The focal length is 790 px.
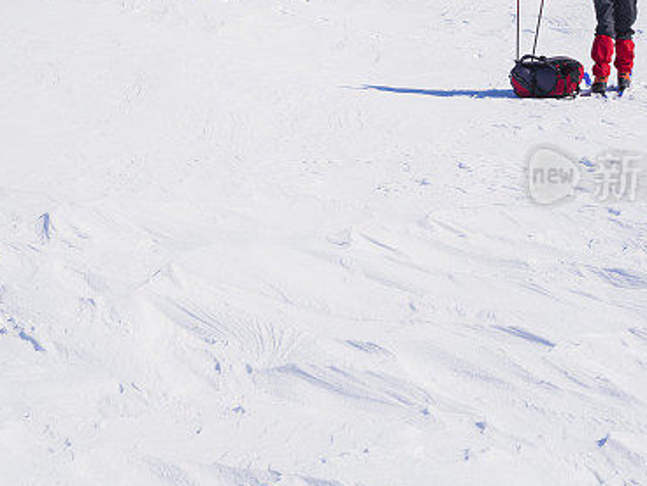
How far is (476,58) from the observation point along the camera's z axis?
32.6ft

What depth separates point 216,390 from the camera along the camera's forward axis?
322 cm

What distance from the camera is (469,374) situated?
3351mm

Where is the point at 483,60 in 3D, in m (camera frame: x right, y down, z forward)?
(1.93, -2.25, 9.86)

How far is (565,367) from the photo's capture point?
11.2ft

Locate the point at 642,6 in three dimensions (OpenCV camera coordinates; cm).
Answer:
(463, -349, 1202)

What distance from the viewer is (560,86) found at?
787 centimetres

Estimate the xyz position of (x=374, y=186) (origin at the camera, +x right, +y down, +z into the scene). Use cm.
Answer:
(33, -38, 538)

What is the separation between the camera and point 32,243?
424cm

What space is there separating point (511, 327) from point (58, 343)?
6.59 feet

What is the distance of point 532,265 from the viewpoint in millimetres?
4297

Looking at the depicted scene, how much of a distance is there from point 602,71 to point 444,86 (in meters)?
1.51

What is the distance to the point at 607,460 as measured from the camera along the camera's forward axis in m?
2.92

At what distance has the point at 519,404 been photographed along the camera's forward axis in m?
3.18
